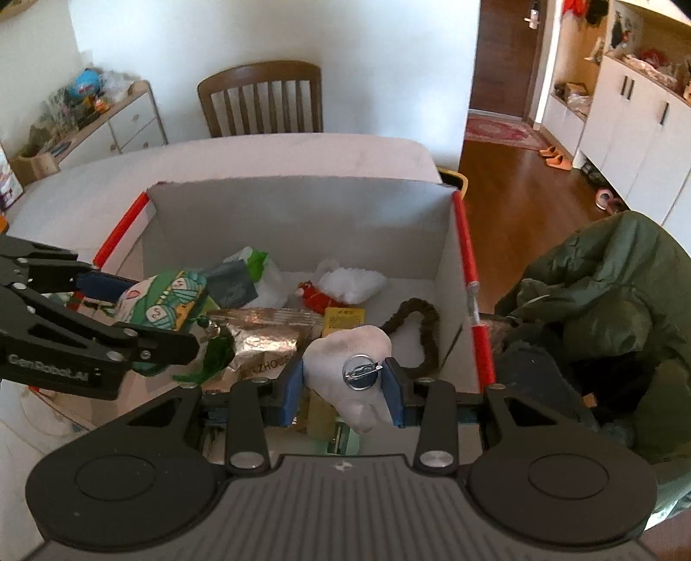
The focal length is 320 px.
Along the optical axis, what's the offset from the point at (350, 367) to the point at (266, 341)? [cm]

About 8.7 cm

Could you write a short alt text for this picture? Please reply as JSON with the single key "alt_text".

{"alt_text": "Black gripper jaws holding a small pale item with a metal ring over an open box of assorted things on a table in a home"}

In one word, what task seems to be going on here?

Sorting

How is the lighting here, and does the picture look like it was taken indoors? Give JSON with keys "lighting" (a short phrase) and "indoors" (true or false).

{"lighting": "soft and fairly even", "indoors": true}

How far off is the open cardboard box at (302, 225) from whoever took this picture? [cm]

About 27.0 cm

Depth estimate for the point at (341, 287), please. [cm]

About 26.3 cm

Do you think the spot at pixel (445, 171) or the spot at pixel (516, 115) is closer to the camera?

The spot at pixel (445, 171)

